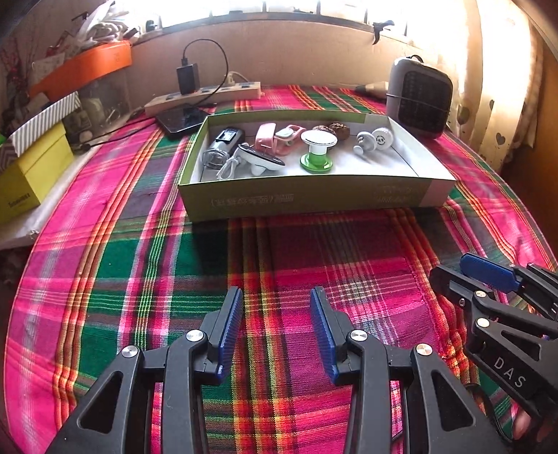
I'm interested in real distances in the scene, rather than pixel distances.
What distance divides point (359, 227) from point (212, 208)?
4.35 inches

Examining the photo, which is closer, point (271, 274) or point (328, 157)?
point (271, 274)

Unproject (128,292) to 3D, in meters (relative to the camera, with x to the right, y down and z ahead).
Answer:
(-0.103, 0.044, 0.123)

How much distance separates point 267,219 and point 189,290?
7.7 centimetres

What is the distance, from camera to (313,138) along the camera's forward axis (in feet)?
0.63

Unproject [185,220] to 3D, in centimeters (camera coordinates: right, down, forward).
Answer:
(-7.4, -0.6, 16.7)

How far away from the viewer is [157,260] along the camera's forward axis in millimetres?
141

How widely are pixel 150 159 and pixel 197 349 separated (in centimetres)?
25.2

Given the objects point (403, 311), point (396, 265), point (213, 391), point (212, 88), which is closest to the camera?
point (213, 391)

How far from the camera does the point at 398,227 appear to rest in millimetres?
164

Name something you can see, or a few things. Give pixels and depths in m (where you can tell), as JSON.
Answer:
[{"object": "white cord", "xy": [228, 167]}, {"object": "white round cap", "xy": [383, 137], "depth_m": 0.235}, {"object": "shallow green cardboard tray", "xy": [301, 195], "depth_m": 0.156}, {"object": "pink clip", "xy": [276, 137], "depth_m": 0.214}, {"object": "white knob", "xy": [364, 143], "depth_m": 0.234}, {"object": "worktop", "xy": [276, 266], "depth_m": 0.140}]

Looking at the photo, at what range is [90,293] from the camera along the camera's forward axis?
11.8cm

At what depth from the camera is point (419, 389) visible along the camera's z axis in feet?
0.15

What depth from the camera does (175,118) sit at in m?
0.31

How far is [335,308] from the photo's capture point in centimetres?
12.1

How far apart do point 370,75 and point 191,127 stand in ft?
1.77

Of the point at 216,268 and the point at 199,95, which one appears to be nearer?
the point at 216,268

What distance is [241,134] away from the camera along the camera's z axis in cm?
23.1
